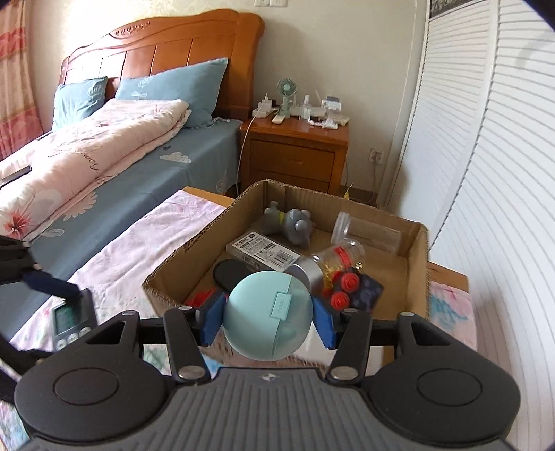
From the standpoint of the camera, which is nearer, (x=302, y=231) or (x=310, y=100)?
(x=302, y=231)

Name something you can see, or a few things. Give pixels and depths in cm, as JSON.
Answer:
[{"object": "pale blue round case", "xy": [266, 315], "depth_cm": 12.2}, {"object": "cardboard box", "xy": [424, 264], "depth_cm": 25.9}, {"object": "timer", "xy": [71, 318], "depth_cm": 16.0}]

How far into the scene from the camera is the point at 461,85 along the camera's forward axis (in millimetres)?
528

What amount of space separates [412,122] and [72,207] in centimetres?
150.0

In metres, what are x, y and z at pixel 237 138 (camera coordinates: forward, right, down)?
(1.109, -0.144, -0.450)

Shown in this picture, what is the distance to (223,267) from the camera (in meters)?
0.301

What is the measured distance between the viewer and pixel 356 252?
0.291 m

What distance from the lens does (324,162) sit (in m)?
1.071

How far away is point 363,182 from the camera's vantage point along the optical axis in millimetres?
1488

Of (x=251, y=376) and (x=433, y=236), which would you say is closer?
(x=251, y=376)

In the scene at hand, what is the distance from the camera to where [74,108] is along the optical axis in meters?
1.273

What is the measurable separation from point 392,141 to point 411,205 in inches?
18.53

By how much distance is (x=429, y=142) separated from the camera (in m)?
0.856

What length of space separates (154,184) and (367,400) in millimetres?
766

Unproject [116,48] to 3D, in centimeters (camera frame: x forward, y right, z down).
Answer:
(114.3, -101.8, -126.2)

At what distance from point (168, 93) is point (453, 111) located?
3.925ft

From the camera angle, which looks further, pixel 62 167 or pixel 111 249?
pixel 62 167

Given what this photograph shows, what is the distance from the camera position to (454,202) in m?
0.569
